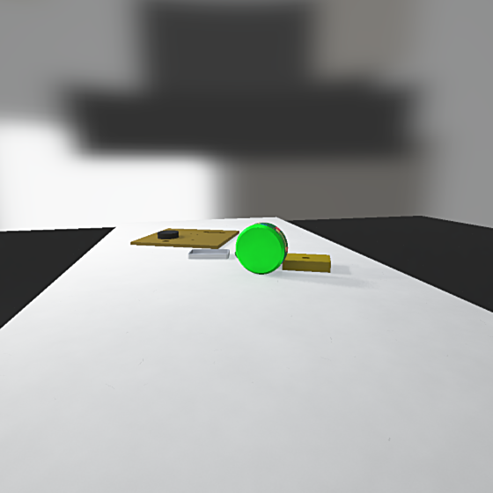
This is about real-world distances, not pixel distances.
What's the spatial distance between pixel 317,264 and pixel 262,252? 10.0 cm.
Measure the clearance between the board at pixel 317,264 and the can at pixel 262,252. 0.6 cm.
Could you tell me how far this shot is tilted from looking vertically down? 77°.
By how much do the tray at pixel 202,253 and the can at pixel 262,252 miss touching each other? 7.1 cm.
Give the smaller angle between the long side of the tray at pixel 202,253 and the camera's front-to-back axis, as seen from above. 89°.
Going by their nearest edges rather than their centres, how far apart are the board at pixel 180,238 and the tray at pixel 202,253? 4.1 cm.
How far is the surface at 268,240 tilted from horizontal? 90°.
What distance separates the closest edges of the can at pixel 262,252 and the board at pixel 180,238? 15.9 cm.
